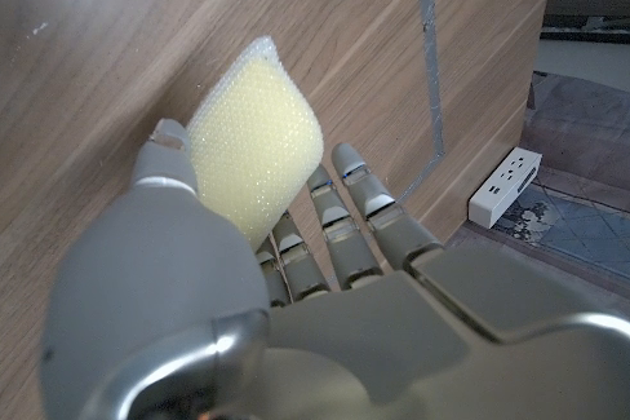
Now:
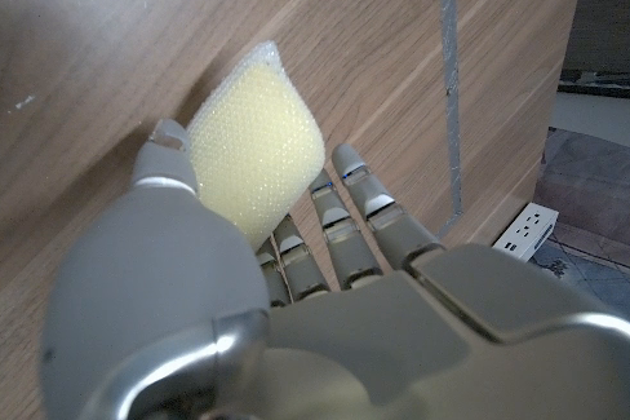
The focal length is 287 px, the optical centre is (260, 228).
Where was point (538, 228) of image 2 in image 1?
[522, 171]
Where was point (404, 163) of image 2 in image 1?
[384, 100]
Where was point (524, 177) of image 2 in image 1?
[509, 120]
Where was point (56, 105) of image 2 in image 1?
[65, 31]
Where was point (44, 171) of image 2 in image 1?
[59, 92]
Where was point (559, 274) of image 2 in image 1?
[540, 215]
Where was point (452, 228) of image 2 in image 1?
[435, 169]
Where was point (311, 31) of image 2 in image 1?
out of view
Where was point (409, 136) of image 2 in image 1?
[388, 72]
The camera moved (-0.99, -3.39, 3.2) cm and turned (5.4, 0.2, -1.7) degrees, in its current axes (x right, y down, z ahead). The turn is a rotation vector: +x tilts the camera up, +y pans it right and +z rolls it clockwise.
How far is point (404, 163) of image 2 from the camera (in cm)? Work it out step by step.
Match in image 1: (384, 100)
Lens distortion: small, but non-square pixels can throw off triangulation
Estimated depth ≈ 29.1 cm
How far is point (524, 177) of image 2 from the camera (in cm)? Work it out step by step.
Match in image 1: (509, 120)
Lens distortion: small, but non-square pixels can throw off triangulation
Estimated depth ≈ 49.2 cm
